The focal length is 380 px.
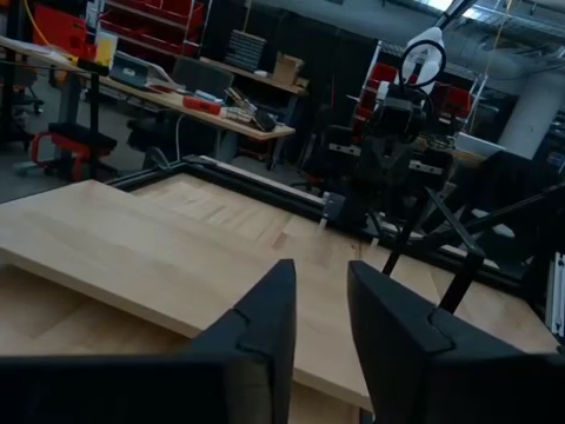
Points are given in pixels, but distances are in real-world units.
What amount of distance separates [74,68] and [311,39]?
11.213ft

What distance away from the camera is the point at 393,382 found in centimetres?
7.3

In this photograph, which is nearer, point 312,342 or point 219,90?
point 312,342

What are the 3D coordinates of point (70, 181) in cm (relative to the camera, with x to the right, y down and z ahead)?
(-154.7, -21.8, 278.8)

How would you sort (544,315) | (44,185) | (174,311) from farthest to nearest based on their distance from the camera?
1. (44,185)
2. (544,315)
3. (174,311)

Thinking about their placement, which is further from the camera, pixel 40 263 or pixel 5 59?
pixel 5 59

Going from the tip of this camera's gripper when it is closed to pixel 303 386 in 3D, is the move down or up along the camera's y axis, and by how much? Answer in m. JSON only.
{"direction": "down", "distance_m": 0.134}

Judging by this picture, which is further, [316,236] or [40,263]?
[316,236]

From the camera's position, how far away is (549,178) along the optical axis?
2.178 metres

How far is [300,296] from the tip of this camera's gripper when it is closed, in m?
0.299

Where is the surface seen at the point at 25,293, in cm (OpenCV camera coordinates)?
(-23.2, 7.4, 34.4)

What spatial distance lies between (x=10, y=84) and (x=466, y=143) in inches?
128.41

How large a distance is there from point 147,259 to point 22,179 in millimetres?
2776

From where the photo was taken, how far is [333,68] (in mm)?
4925

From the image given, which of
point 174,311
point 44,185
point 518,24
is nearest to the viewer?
point 174,311

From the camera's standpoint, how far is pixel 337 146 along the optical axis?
60.0cm

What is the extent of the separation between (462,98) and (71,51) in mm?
4254

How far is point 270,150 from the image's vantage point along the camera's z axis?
4750 millimetres

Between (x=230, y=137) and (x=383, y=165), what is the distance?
2145mm

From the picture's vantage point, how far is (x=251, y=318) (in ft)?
0.229

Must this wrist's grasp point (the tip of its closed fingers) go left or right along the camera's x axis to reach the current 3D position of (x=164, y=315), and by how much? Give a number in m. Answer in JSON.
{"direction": "left", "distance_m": 0.107}

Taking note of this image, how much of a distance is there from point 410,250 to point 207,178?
446 mm

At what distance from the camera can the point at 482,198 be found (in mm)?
2249

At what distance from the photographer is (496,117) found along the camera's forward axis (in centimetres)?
492.6

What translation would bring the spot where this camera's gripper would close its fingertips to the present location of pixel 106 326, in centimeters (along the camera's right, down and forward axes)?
(-16.8, 8.2, 22.9)

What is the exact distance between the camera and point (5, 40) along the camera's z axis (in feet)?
8.004

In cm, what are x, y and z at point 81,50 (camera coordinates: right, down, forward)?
(-140.7, -113.5, 268.4)
